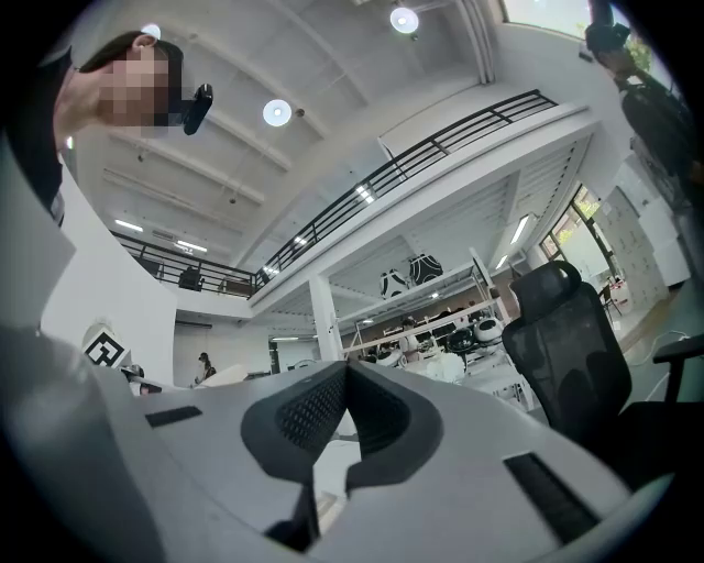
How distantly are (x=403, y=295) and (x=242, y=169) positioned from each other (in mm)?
5742

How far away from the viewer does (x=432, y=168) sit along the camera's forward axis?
5.341ft

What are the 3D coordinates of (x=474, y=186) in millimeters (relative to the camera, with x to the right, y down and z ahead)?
(1378, -1042, 1458)

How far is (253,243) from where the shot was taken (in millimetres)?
4844

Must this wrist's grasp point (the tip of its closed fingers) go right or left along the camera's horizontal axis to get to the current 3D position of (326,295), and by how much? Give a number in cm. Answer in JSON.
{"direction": "left", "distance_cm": 38.0}

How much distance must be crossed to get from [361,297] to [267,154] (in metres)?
4.794

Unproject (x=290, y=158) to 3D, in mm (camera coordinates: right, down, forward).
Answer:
(-1821, -3622, 4170)

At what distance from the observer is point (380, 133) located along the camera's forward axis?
2741 mm

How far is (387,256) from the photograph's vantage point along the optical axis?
118.42 inches

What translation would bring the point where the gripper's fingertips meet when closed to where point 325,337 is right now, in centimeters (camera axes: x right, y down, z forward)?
(-35.6, 73.9, 207.4)

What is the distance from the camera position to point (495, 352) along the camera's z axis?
5.419 ft

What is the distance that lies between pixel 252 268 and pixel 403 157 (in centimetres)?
781.9

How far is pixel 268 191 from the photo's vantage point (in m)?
4.925

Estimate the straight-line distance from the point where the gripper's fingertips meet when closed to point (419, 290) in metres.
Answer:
1.812

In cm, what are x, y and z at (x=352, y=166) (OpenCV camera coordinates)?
(3.0, -352.8, 459.4)

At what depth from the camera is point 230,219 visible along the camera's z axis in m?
5.269

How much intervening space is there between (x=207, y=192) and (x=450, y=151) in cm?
668.2

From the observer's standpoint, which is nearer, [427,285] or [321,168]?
[427,285]

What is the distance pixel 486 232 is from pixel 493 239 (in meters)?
0.531

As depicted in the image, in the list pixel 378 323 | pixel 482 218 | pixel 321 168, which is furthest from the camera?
pixel 378 323

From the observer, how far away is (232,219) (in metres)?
5.293

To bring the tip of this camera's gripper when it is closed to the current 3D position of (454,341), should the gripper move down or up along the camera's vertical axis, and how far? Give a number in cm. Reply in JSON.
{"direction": "down", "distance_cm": 57.5}

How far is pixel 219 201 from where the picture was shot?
14.814ft

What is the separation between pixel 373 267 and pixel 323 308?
56.01 inches

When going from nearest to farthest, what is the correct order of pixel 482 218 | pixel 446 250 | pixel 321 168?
pixel 482 218 → pixel 446 250 → pixel 321 168

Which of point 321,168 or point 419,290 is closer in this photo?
point 419,290
